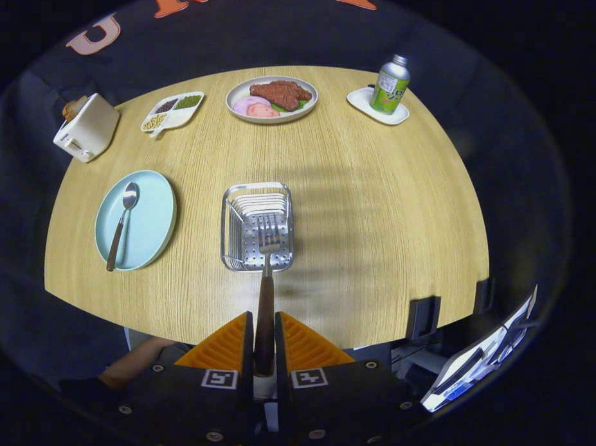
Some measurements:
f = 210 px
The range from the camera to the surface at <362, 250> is thirty-two centimetres.
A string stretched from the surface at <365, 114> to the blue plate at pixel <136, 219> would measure fifty-five centimetres.
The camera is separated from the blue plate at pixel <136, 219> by thirty-one centimetres.
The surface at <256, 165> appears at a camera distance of thirty-five centimetres.
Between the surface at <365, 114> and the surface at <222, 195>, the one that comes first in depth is the surface at <222, 195>.
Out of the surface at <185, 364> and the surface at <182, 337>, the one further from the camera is the surface at <182, 337>.
